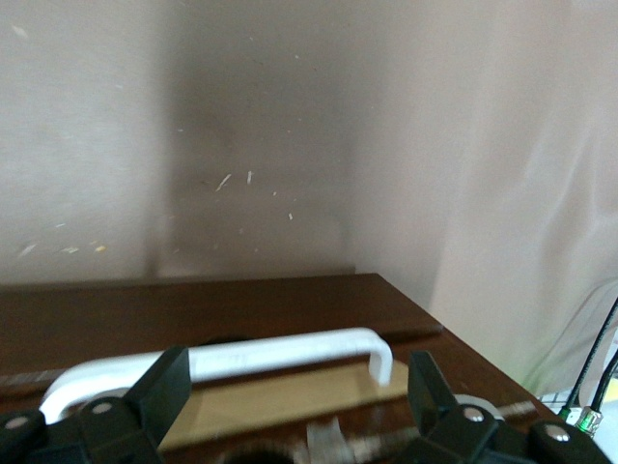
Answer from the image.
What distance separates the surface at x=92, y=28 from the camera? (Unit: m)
About 0.237 m.
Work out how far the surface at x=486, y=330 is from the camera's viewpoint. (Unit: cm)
About 47.4 cm.
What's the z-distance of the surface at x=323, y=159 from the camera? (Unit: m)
About 0.322 m.
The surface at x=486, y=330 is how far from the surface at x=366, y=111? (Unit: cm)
About 32.4 cm.
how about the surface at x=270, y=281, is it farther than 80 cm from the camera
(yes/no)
No.
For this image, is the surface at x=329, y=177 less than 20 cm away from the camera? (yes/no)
No.
